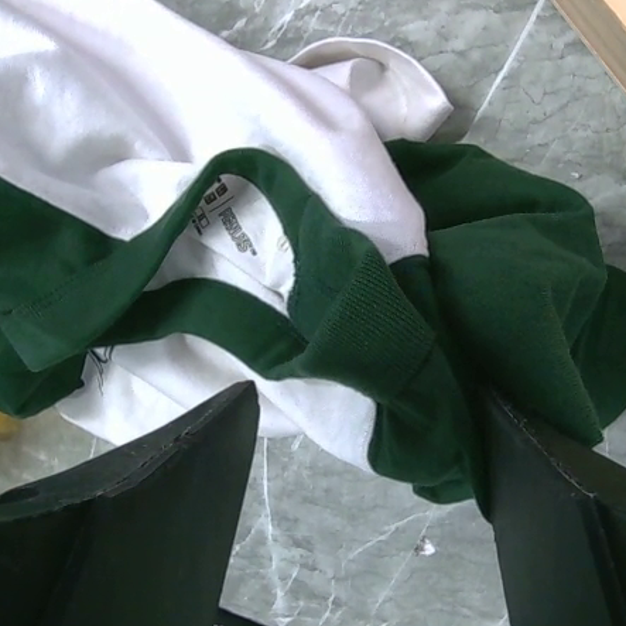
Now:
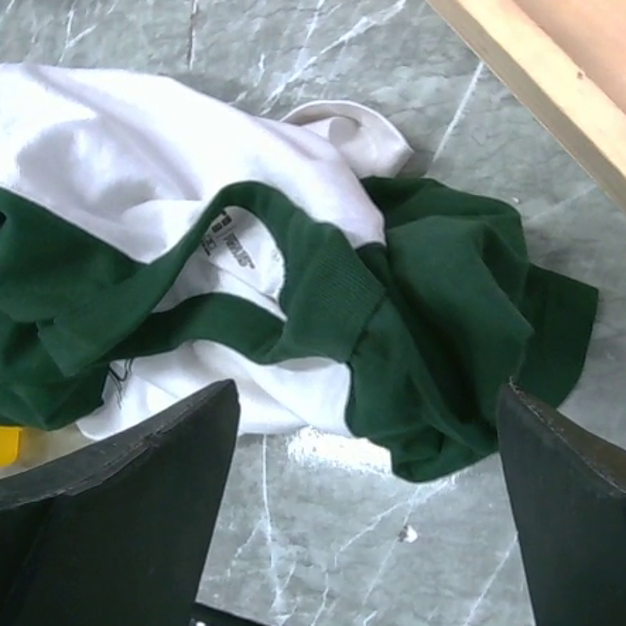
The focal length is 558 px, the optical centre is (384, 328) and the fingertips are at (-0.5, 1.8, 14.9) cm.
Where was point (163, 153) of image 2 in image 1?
[142, 96]
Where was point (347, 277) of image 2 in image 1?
[385, 319]
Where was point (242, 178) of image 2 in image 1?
[241, 145]
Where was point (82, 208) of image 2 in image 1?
[41, 170]
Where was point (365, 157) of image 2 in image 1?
[392, 112]
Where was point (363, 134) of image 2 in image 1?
[391, 83]
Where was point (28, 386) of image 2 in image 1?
out of view
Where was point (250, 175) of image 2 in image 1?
[252, 140]
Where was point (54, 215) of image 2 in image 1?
[3, 181]
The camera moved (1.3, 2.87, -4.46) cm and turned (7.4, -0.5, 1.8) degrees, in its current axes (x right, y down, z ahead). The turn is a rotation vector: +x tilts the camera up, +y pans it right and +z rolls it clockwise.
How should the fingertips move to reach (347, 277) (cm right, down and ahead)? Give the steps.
In image 1: (385, 319)
Lens distortion: small
Without the rotation = (385, 319) rotated by (-7.4, 0.5, -1.8) degrees = (391, 391)
Parallax in y = 391 − 277 = 114 px
Pixels from centre = 391 − 328 = 63 px
Depth = (focal length × move down − pixels from centre × move ahead) / parallax = (558 × 2.87 − 63 × (-4.46)) / 114 = (1601.46 − (-280.98)) / 114 = 1882.44 / 114 = 16.5 cm
Right of the camera = (x − centre x) × depth / focal length = (347 − 384) × 16.5 / 558 = -1.1 cm
Down from the camera = (y − centre y) × depth / focal length = (277 − 328) × 16.5 / 558 = -1.5 cm
Offset = (right, down, depth) − fingertips = (-1.1, -1.5, 16.5) − (-0.5, 1.8, 14.9) = (-0.6, -3.3, 1.6) cm
If I closed now, would that point be between the fingertips? no
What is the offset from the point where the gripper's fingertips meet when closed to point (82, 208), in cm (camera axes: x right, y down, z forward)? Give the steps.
In image 1: (41, 170)
Lens distortion: small
Without the rotation = (41, 170) rotated by (-7.4, 0.5, -1.8) degrees = (53, 256)
Parallax in y = 256 − 208 = 48 px
Pixels from centre = 256 − 328 = -72 px
Depth = (focal length × move down − pixels from centre × move ahead) / parallax = (558 × 2.87 − (-72) × (-4.46)) / 48 = (1601.46 − 321.12) / 48 = 1280.34 / 48 = 26.7 cm
Right of the camera ≈ -14.6 cm
Down from the camera ≈ -5.8 cm
Offset = (right, down, depth) − fingertips = (-14.6, -5.8, 26.7) − (-0.5, 1.8, 14.9) = (-14.1, -7.6, 11.8) cm
If I closed now, would that point be between the fingertips? no
